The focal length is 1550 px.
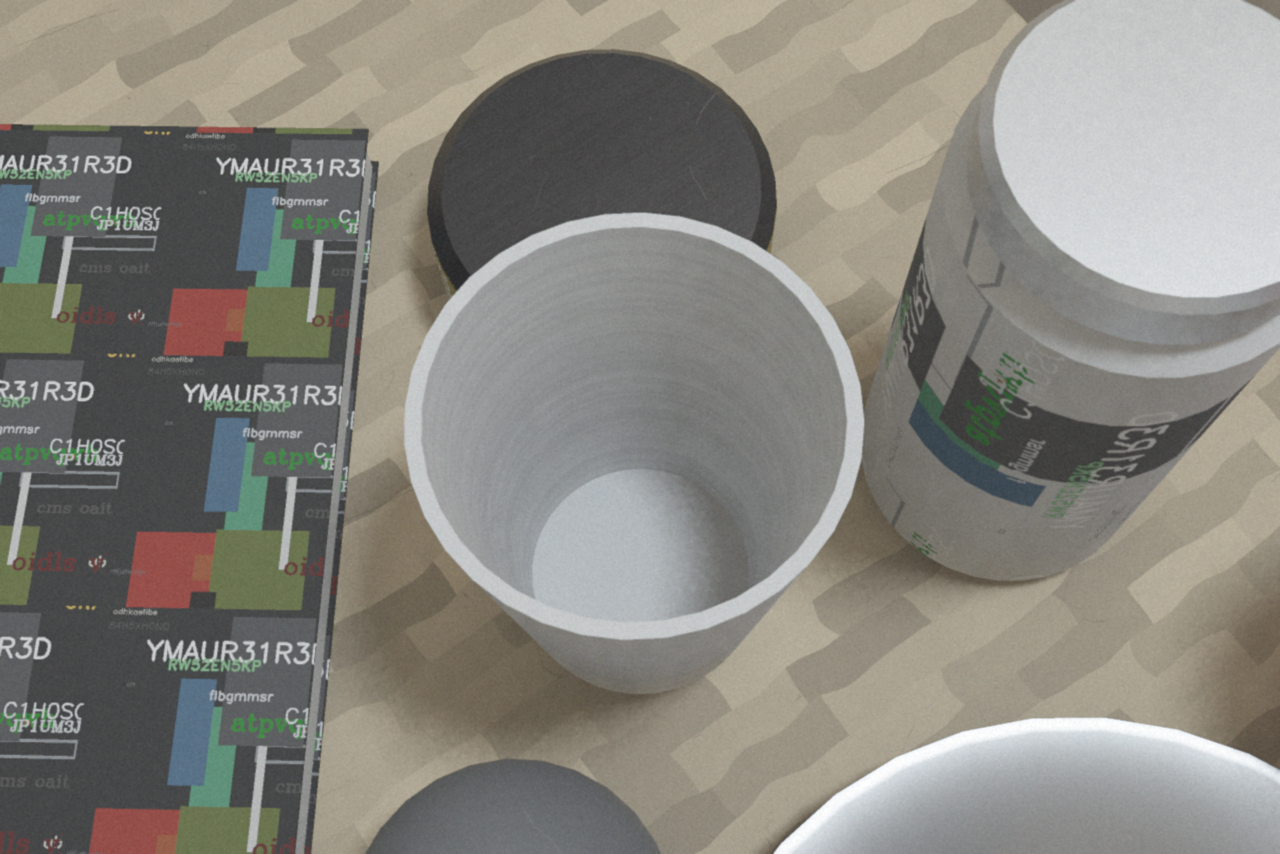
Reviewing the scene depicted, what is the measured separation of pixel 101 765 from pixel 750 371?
16.7 centimetres

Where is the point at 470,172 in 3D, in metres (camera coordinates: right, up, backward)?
(-0.041, 0.061, -0.374)

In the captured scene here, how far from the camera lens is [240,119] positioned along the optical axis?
16.60 inches

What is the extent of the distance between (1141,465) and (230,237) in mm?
226

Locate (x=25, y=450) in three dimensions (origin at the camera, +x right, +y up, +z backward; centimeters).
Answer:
(-14.6, -0.6, -36.9)

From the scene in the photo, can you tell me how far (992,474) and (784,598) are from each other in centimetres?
7.7

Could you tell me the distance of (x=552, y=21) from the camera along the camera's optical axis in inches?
17.01

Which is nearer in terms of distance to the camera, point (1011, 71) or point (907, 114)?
point (1011, 71)

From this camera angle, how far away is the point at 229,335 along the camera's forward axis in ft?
1.244

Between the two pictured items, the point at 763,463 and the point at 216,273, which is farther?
the point at 216,273

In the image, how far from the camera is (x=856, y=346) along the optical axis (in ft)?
1.293

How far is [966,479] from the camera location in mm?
318

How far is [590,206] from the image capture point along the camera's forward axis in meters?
0.370

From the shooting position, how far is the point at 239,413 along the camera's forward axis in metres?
0.371

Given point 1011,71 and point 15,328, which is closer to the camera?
point 1011,71

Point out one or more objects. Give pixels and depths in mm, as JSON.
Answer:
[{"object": "jar", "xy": [1082, 283], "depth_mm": 240}]

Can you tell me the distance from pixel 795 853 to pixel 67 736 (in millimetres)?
162

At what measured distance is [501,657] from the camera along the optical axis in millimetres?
366
